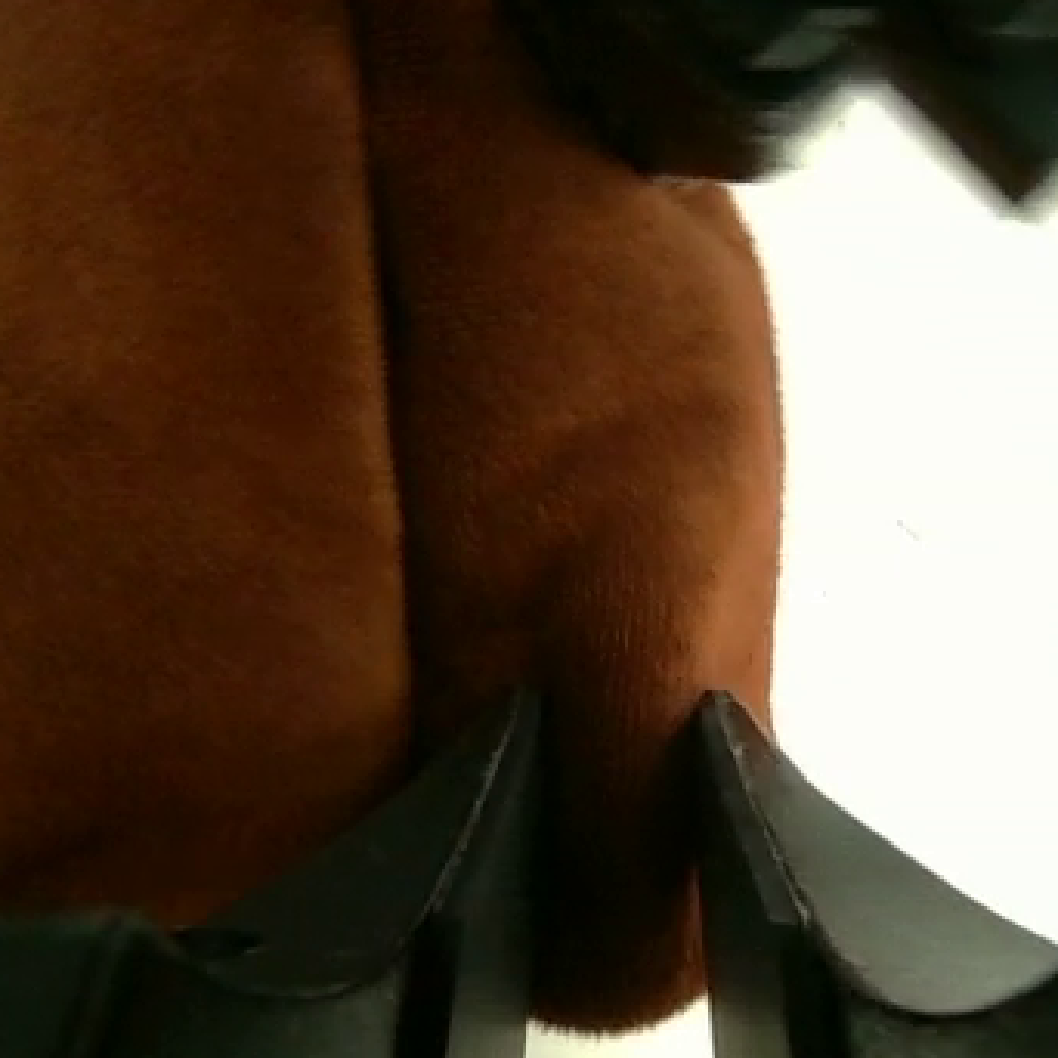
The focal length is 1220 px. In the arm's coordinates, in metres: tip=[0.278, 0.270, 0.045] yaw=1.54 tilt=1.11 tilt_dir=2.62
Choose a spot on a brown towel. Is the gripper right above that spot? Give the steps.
Brown towel: pixel (159, 385)
Going straight down, the gripper lands at: (616, 719)
Offset right in the picture ~ -0.050 m
Offset up in the picture ~ 0.037 m
Picture right, in the arm's axes = (cos(yaw), sin(yaw)) = (cos(1.54), sin(1.54)) = (0.031, 1.000)
Picture up, in the arm's axes = (-sin(yaw), cos(yaw)) = (-1.000, 0.031)
Move = offset right * picture right + offset up * picture up = -0.050 * (0.031, 1.000) + 0.037 * (-1.000, 0.031) = (-0.039, -0.049) m
New position = tip + move = (0.278, 0.270) + (-0.039, -0.049) = (0.239, 0.221) m
Length of the move = sqrt((-0.039)**2 + (-0.049)**2) = 0.063 m
Lined up (within 0.02 m)? 0.063 >= 0.02, so no
